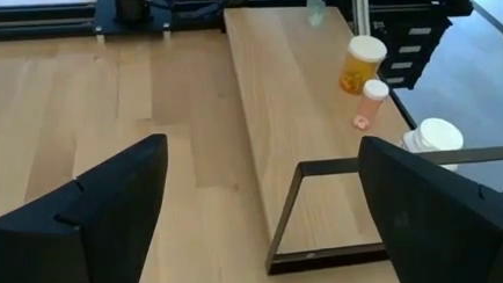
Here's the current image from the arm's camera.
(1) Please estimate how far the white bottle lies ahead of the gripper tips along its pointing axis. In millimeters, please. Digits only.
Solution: 209
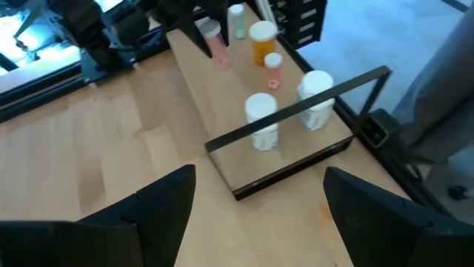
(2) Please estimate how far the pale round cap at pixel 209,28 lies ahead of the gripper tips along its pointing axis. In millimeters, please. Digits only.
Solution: 205
